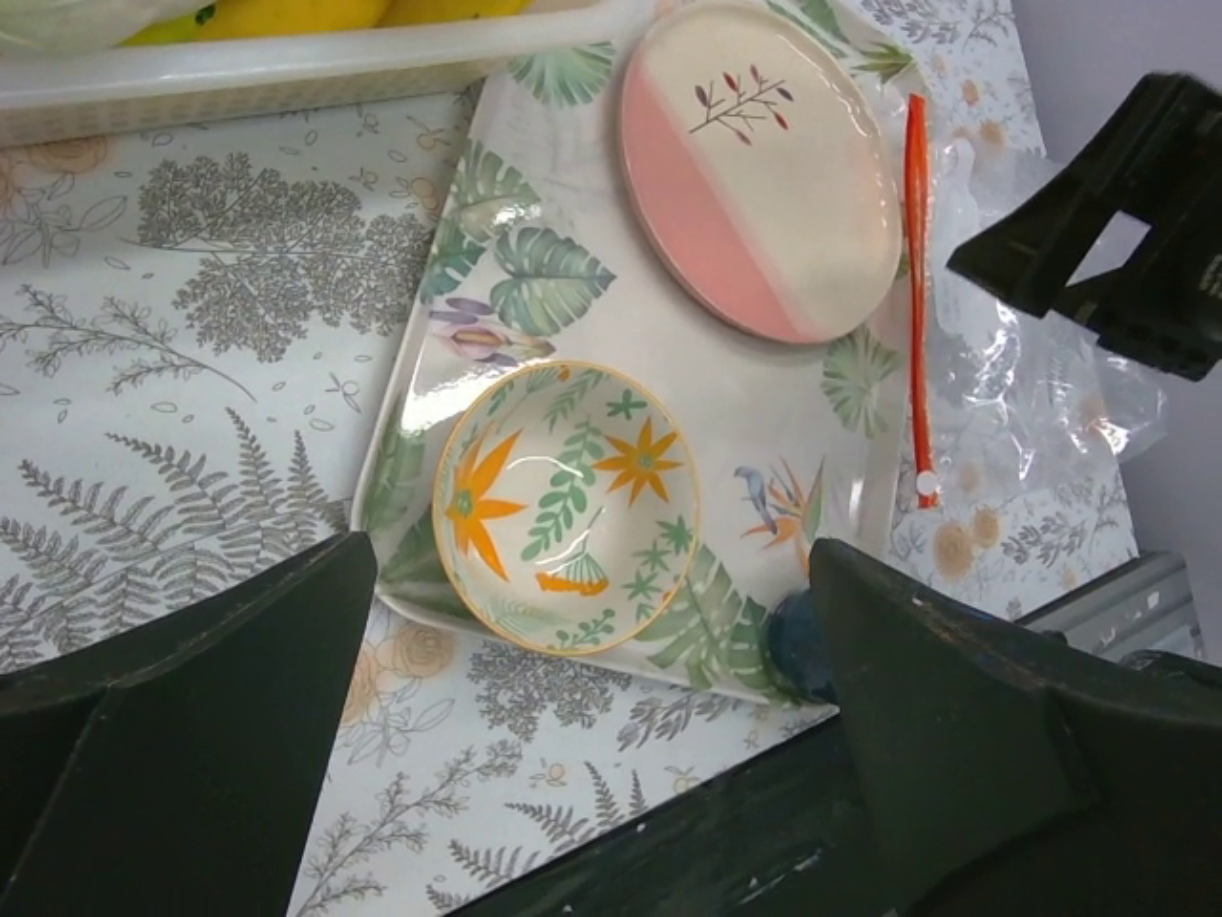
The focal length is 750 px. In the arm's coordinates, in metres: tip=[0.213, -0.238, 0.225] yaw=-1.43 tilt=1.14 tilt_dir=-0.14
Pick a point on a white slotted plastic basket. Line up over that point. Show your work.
White slotted plastic basket: at (111, 90)
Where the gripper would land: (353, 579)
Error right in the image: about -0.100 m
Error up in the image: about 0.131 m
Image right, in the arm's axes = (cos(yaw), sin(yaw)) = (cos(-1.43), sin(-1.43)) = (0.140, -0.990)
Image up, in the arm's axes = (-sin(yaw), cos(yaw)) = (0.990, 0.140)
Move = error right * image right + error up * image up = -0.100 * (0.140, -0.990) + 0.131 * (0.990, 0.140) = (0.116, 0.117) m
Goal = tip + move = (0.213, -0.238) + (0.116, 0.117) = (0.329, -0.121) m
Distance to move = sqrt(0.116^2 + 0.117^2) = 0.165 m
Already lined up (within 0.02 m)? 0.165 >= 0.02, so no
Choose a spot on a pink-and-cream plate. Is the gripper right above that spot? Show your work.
Pink-and-cream plate: at (757, 170)
Where the gripper would land: (353, 579)
Error right in the image: about 0.207 m
Error up in the image: about 0.240 m
Image right, in the arm's axes = (cos(yaw), sin(yaw)) = (cos(-1.43), sin(-1.43)) = (0.140, -0.990)
Image up, in the arm's axes = (-sin(yaw), cos(yaw)) = (0.990, 0.140)
Move = error right * image right + error up * image up = 0.207 * (0.140, -0.990) + 0.240 * (0.990, 0.140) = (0.267, -0.171) m
Goal = tip + move = (0.213, -0.238) + (0.267, -0.171) = (0.480, -0.409) m
Distance to move = sqrt(0.267^2 + (-0.171)^2) = 0.317 m
Lined up (within 0.02 m)? 0.317 >= 0.02, so no
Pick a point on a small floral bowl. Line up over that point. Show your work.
Small floral bowl: at (566, 495)
Where the gripper would land: (353, 579)
Error right in the image: about 0.091 m
Error up in the image: about 0.042 m
Image right, in the arm's axes = (cos(yaw), sin(yaw)) = (cos(-1.43), sin(-1.43)) = (0.140, -0.990)
Image up, in the arm's axes = (-sin(yaw), cos(yaw)) = (0.990, 0.140)
Move = error right * image right + error up * image up = 0.091 * (0.140, -0.990) + 0.042 * (0.990, 0.140) = (0.054, -0.084) m
Goal = tip + move = (0.213, -0.238) + (0.054, -0.084) = (0.267, -0.322) m
Distance to move = sqrt(0.054^2 + (-0.084)^2) = 0.100 m
Already lined up (within 0.02 m)? 0.100 >= 0.02, so no
